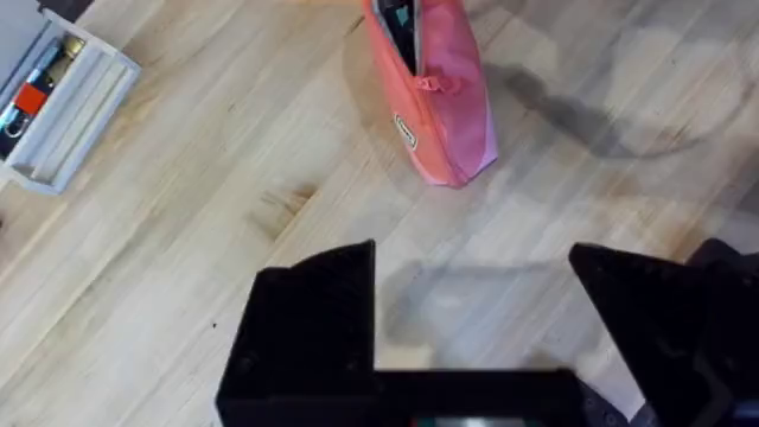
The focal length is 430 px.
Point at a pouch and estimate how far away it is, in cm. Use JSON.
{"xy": [445, 101], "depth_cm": 37.5}
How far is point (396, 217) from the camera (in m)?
0.439
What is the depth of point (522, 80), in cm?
44.3
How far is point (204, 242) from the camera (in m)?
0.470
